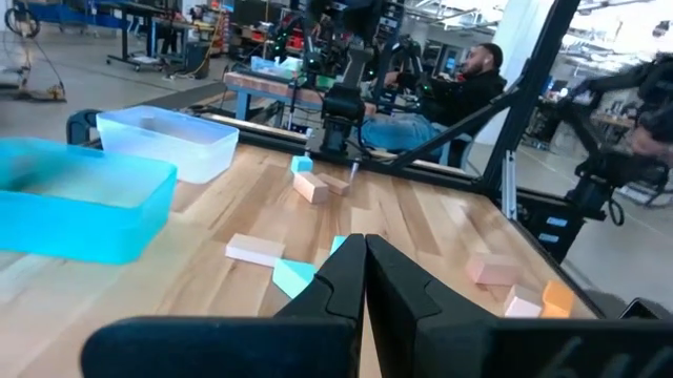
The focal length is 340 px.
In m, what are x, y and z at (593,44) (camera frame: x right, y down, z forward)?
(2.648, -1.538, 3.502)

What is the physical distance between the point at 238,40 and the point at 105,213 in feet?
15.19

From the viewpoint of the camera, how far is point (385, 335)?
0.275 feet

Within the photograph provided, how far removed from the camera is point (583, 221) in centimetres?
78.7

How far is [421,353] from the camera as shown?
6.1cm

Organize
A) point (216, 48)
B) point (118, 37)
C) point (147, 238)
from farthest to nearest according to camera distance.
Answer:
point (118, 37) > point (216, 48) > point (147, 238)

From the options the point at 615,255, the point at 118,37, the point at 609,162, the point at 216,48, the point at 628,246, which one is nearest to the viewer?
the point at 609,162

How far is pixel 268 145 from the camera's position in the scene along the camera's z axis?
0.75 metres

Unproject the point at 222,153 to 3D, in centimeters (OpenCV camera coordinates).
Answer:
(-19.1, -6.3, 55.6)

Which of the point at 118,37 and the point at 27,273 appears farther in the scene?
the point at 118,37

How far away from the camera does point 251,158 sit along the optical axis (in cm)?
67.3

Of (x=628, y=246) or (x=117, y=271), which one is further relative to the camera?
(x=628, y=246)

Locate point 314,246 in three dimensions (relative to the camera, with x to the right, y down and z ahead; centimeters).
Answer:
(-3.1, 6.9, 43.4)

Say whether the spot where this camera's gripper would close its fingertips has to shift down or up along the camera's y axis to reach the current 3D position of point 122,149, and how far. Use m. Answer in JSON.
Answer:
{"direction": "up", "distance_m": 0.084}

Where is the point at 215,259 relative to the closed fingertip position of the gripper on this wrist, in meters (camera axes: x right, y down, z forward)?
(-0.144, 0.054, 0.258)

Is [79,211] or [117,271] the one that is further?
[117,271]

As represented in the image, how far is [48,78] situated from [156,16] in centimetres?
153.3

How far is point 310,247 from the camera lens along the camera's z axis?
1.417 ft

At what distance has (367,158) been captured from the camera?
75.5 centimetres

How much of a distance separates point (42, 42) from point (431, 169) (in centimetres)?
628.6

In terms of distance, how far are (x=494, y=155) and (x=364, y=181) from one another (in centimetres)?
30.2

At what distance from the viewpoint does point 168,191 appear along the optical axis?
38.5 centimetres

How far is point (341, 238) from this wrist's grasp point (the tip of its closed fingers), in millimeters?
298

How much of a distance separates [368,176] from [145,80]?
4.76 meters

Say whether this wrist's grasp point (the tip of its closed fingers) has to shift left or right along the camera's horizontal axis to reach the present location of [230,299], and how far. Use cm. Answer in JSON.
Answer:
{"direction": "left", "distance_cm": 11.2}

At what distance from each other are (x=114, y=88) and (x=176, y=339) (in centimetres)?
467.9

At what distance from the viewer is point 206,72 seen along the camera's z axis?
4.59 m
